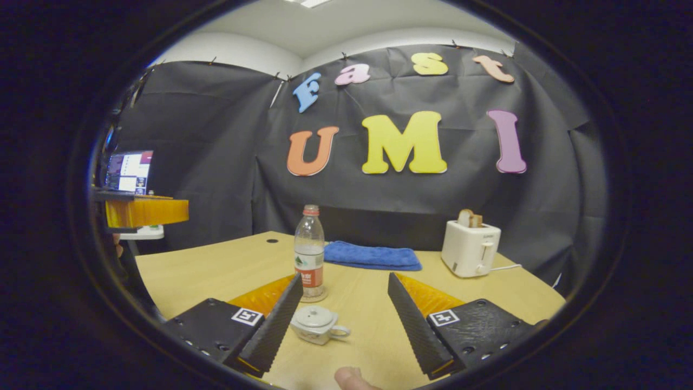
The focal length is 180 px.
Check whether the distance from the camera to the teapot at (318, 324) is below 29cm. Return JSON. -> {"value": true}
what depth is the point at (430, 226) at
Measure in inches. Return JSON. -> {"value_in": 25.1}
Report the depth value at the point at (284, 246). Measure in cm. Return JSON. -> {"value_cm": 74.2}
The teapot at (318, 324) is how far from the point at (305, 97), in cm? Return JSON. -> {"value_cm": 118.8}
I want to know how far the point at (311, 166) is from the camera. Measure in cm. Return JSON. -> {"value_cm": 86.7}
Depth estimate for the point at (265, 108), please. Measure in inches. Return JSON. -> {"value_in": 37.7}
